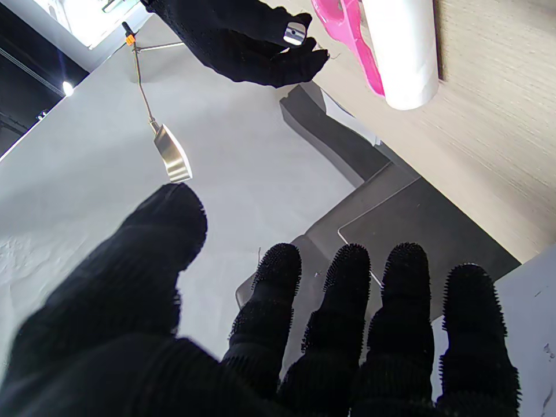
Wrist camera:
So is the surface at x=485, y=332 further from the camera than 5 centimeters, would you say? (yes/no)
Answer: Yes.
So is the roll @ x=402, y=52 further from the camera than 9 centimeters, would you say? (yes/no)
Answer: Yes.
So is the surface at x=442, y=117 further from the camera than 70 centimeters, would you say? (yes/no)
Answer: No.
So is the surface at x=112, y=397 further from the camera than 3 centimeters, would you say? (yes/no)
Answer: Yes.
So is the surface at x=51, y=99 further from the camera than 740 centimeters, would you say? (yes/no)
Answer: No.
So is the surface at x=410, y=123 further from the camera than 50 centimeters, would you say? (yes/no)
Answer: No.
